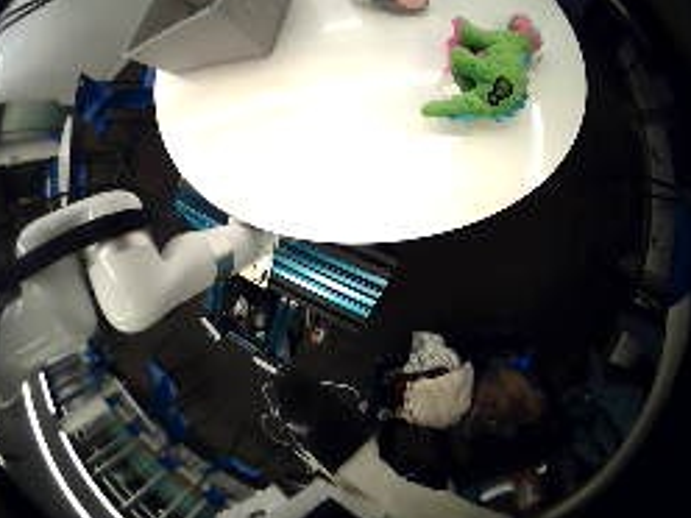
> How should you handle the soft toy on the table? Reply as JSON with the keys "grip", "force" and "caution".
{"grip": "close the fingers around the thick middle of the body", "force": "gentle", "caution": "avoid pulling on the parts that stick out"}
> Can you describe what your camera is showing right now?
A brightly lit round table holds a green plush toy and a grey bin, with a white robot arm to the left and a dark, cluttered room around it.
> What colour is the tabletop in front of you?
The tabletop is white.
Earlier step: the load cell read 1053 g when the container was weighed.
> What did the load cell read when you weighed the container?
1053 g
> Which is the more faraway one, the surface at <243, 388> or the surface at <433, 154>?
Checking the surface at <243, 388> against the surface at <433, 154>, the farther from the camera turns out to be the surface at <243, 388>.
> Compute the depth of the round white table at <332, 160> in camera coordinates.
Looking through the camera, the round white table at <332, 160> is about 30.7 centimetres away.
